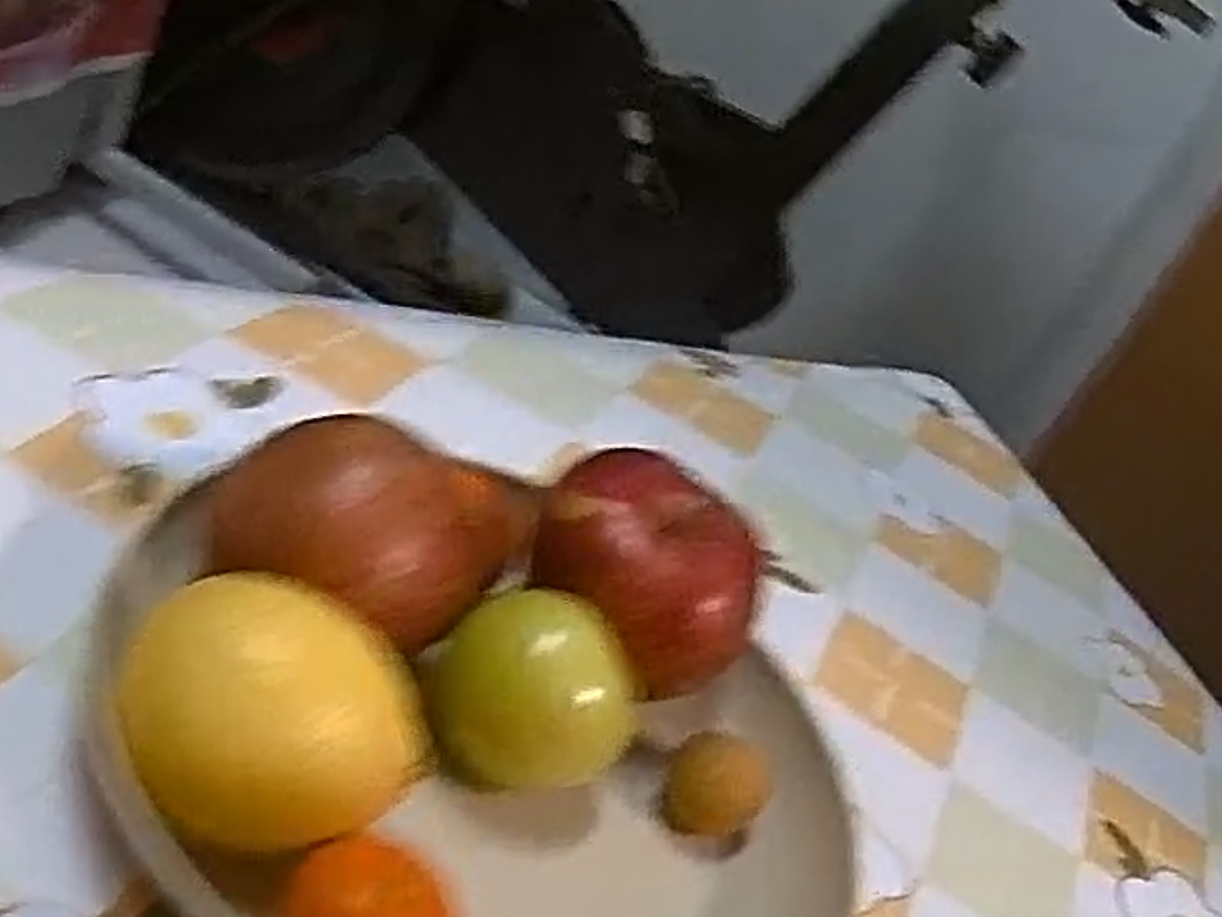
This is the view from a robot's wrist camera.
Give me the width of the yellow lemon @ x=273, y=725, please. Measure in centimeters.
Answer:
5.8 centimeters or so.
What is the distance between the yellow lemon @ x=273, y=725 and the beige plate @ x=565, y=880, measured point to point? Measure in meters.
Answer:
I get 0.096 meters.
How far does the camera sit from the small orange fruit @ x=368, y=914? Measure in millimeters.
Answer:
Approximately 267 millimeters.
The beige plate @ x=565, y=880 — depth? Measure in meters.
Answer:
I'd estimate 0.334 meters.
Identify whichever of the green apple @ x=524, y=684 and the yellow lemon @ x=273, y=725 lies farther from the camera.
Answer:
I'd go with the green apple.
